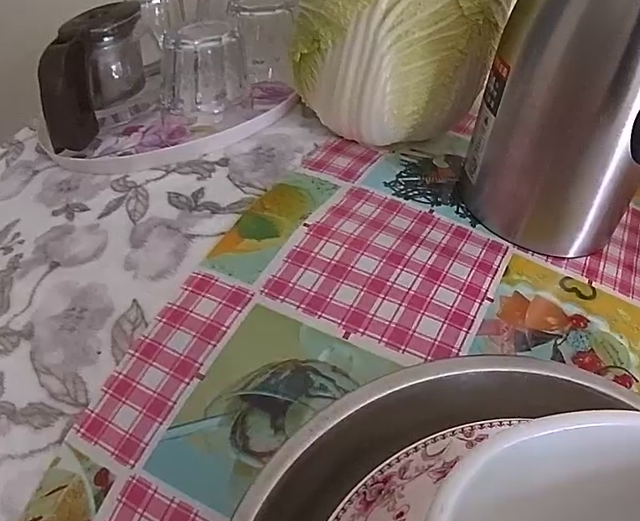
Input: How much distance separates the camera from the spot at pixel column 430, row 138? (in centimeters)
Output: Somewhere near 41.0 centimeters.
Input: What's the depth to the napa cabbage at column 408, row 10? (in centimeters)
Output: It's roughly 30.4 centimeters from the lens.
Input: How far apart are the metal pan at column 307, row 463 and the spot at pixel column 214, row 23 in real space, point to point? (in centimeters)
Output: Straight line: 35.6 centimeters.
